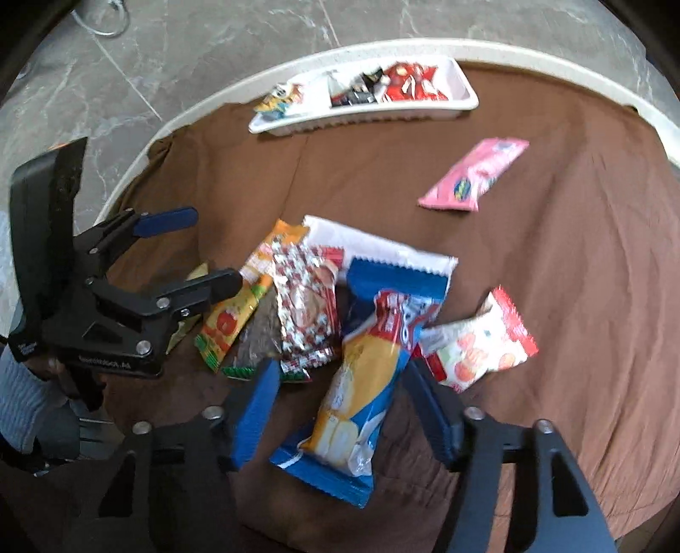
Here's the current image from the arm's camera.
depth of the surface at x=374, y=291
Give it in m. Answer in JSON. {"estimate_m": 0.14}
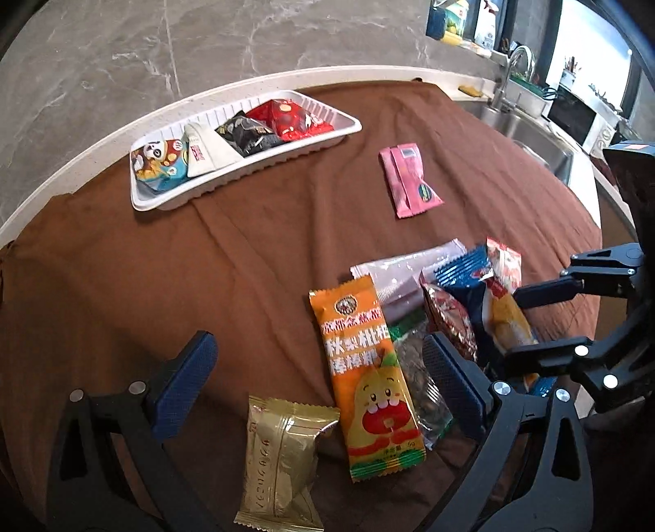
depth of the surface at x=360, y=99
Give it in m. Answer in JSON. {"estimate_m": 0.40}
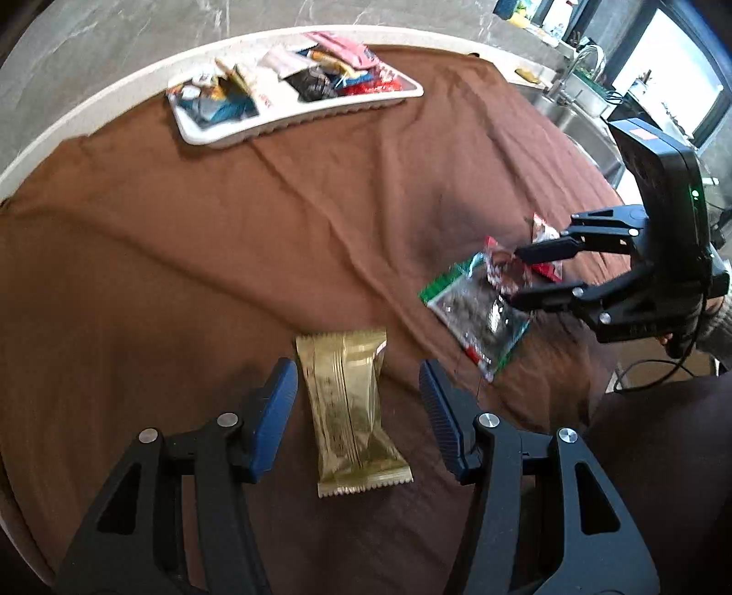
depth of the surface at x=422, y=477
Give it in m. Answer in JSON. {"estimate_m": 0.16}
